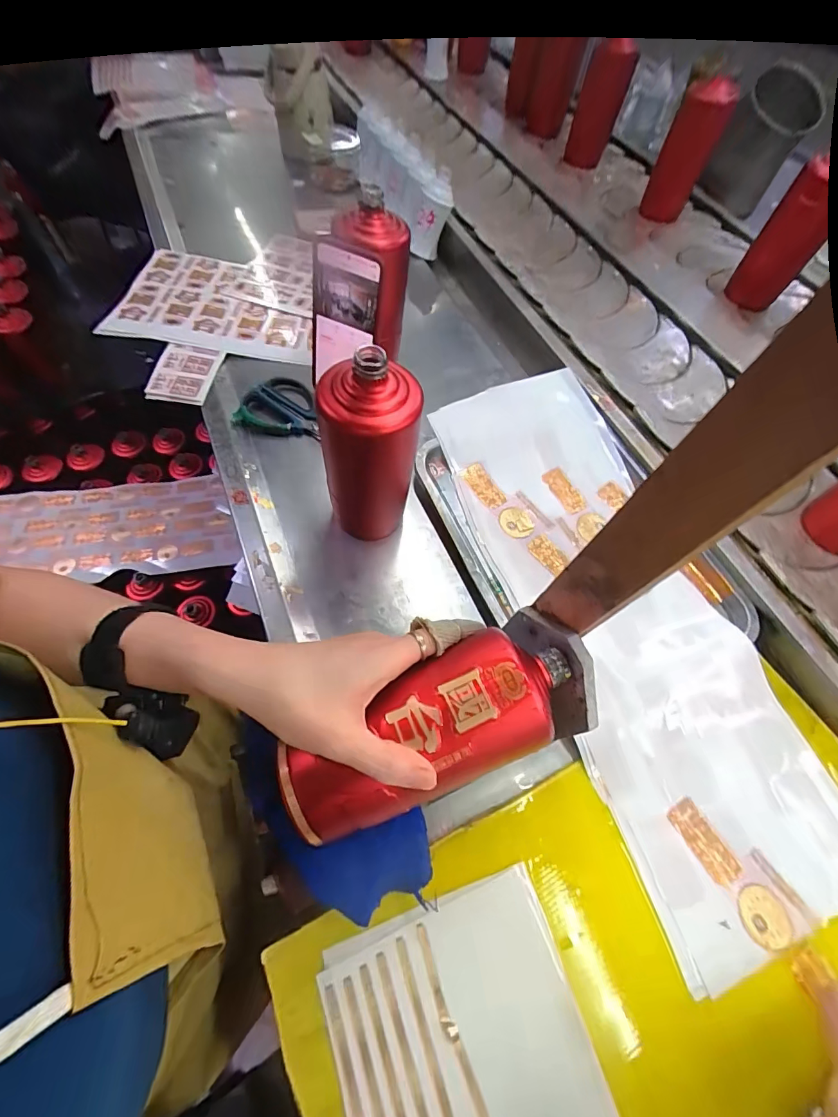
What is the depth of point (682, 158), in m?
0.73
